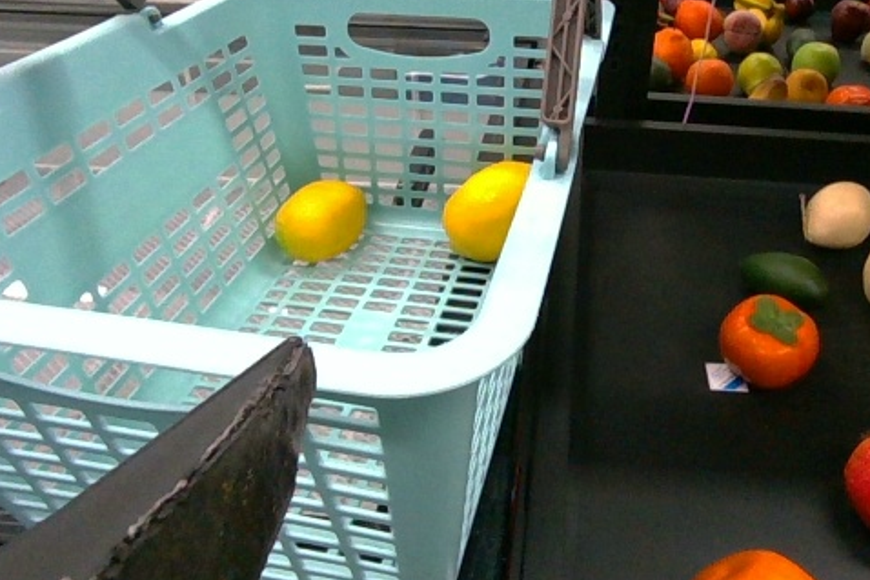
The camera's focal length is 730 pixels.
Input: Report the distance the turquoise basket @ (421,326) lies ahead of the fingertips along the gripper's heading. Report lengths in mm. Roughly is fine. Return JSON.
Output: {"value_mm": 311}
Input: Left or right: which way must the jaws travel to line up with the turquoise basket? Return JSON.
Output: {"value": "left"}
